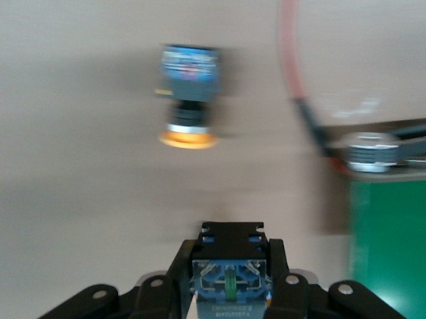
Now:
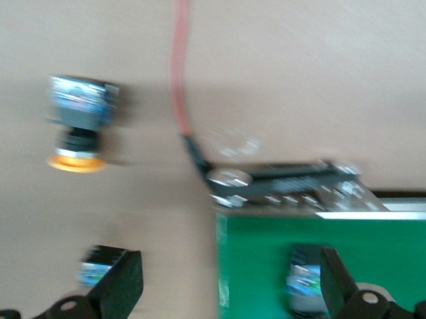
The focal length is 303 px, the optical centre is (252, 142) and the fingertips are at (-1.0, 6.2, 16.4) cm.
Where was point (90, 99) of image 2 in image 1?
[202, 67]
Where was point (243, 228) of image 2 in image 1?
[388, 194]
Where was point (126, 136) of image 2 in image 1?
[233, 105]
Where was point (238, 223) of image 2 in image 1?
[382, 189]
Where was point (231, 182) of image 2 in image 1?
[379, 145]
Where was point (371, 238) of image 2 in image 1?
out of view
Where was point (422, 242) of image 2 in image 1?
out of view
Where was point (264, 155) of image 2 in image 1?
[383, 114]
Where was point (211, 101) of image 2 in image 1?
[326, 59]
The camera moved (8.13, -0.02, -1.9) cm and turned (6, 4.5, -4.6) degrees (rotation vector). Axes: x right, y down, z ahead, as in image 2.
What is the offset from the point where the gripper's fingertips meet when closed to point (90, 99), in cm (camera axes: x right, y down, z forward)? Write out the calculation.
Match in image 1: (202, 67)
Lens distortion: small
Corrected for the turn = (202, 67) rotated by (-6, -4.5, 4.6) degrees = (183, 94)
Parallax in x = 183 − 90 = 93 px
Pixels from centre = 183 − 252 = -69 px
Depth = (focal length × move right − pixels from centre × move ahead) / parallax = (303 × 8.13 − (-69) × (-1.9)) / 93 = (2463.39 − 131.1) / 93 = 2332.29 / 93 = 25.1 cm
Right of the camera = (x − centre x) × depth / focal length = (90 − 252) × 25.1 / 303 = -13.4 cm
Down from the camera = (y − centre y) × depth / focal length = (99 − 142) × 25.1 / 303 = -3.6 cm
Offset = (right, down, depth) − fingertips = (-13.4, -3.6, 25.1) − (-1.0, 6.2, 16.4) = (-12.4, -9.8, 8.7) cm
Would the fingertips close on that exact spot? no
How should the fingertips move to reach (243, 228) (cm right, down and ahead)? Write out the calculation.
Match in image 1: (388, 194)
Lens distortion: small
Corrected for the turn = (388, 194) rotated by (-6, -4.5, 4.6) degrees = (358, 235)
Parallax in x = 358 − 243 = 115 px
Pixels from centre = 358 − 252 = 106 px
Depth = (focal length × move right − pixels from centre × move ahead) / parallax = (303 × 8.13 − 106 × (-1.9)) / 115 = (2463.39 − (-201.4)) / 115 = 2664.79 / 115 = 23.2 cm
Right of the camera = (x − centre x) × depth / focal length = (243 − 252) × 23.2 / 303 = -0.7 cm
Down from the camera = (y − centre y) × depth / focal length = (228 − 142) × 23.2 / 303 = 6.6 cm
Offset = (right, down, depth) − fingertips = (-0.7, 6.6, 23.2) − (-1.0, 6.2, 16.4) = (0.3, 0.4, 6.8) cm
Would the fingertips close on that exact spot? no
